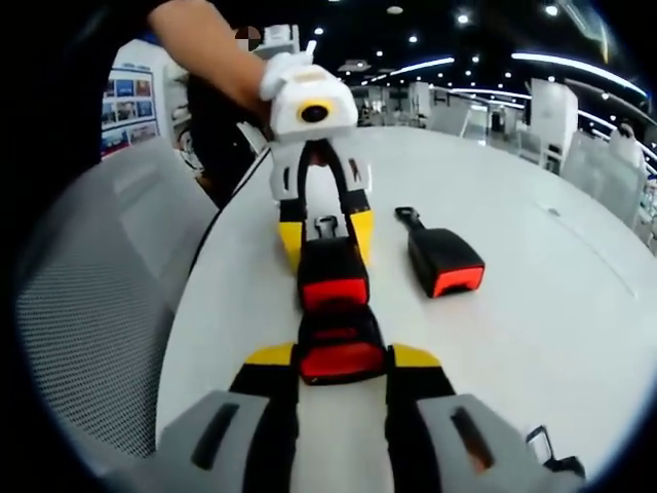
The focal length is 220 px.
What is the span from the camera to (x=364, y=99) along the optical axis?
193.13 inches

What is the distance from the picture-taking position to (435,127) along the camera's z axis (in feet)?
4.251

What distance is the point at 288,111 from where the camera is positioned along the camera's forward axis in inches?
5.55

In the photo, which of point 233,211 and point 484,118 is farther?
point 484,118

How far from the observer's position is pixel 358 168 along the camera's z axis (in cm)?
19.3

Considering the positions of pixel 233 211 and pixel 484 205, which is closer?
pixel 484 205

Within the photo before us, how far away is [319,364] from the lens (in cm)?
10.3

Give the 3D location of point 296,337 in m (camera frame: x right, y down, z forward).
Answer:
(-0.028, 0.062, 0.145)

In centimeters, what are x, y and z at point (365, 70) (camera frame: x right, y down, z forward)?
(83.5, -493.4, 433.3)

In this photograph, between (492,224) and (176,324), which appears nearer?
(176,324)

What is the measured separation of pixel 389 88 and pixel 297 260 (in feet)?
21.104

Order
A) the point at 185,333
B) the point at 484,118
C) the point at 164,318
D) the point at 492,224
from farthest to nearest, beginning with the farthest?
the point at 484,118
the point at 492,224
the point at 164,318
the point at 185,333

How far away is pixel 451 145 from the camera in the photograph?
2.406 feet

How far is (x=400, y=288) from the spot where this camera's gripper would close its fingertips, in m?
0.077

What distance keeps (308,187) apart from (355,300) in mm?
296

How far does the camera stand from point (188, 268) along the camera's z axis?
0.239m

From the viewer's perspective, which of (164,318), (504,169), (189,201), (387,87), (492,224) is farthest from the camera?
(387,87)

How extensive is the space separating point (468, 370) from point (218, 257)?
270 mm

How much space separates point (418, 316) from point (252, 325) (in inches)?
5.05

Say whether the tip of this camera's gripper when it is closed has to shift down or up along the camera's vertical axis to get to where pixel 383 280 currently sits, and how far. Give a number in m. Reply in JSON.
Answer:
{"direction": "up", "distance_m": 0.036}

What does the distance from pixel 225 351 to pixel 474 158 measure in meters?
0.773

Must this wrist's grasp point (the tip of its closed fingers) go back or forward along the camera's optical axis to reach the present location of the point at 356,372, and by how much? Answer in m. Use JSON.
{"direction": "back", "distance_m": 0.023}

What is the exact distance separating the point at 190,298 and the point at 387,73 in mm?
6561

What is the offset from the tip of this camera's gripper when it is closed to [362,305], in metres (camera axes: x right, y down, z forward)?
(0.013, -0.027, 0.008)

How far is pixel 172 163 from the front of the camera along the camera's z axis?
265 mm

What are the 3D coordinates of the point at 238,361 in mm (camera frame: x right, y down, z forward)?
(-69, 78, 129)

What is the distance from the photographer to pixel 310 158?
214mm
